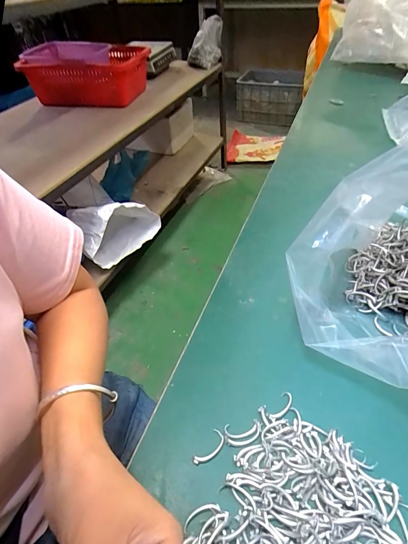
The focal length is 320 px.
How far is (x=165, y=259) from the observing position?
1513mm

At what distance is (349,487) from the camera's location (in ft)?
0.781

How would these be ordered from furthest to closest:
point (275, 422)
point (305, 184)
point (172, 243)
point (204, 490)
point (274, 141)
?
1. point (274, 141)
2. point (172, 243)
3. point (305, 184)
4. point (275, 422)
5. point (204, 490)

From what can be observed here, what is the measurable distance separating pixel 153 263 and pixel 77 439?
51.95 inches

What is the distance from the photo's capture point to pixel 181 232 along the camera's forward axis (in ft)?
5.505

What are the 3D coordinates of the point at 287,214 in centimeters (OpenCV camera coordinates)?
(12.5, -8.7, 48.9)

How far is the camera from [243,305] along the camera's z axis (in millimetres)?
379

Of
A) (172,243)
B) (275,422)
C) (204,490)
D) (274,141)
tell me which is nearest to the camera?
(204,490)

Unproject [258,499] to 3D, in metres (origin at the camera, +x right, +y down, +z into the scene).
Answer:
(0.040, 0.168, 0.239)

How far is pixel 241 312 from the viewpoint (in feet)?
1.227

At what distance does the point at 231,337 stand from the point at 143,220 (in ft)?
3.456

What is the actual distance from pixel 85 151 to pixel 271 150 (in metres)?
1.233

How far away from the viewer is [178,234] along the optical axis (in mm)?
1661

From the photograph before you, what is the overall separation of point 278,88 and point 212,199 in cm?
120.5

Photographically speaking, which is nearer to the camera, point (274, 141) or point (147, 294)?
point (147, 294)

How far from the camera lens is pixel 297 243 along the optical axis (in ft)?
1.014

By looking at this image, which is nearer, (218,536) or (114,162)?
(218,536)

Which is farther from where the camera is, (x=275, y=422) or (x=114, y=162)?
(x=114, y=162)

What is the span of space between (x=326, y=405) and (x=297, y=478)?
0.224 feet

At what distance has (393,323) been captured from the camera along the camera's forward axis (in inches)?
13.84

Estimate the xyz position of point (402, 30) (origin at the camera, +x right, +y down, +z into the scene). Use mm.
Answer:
(530, -644, 864)

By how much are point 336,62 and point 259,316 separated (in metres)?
1.027

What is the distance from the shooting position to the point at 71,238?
1.112 ft
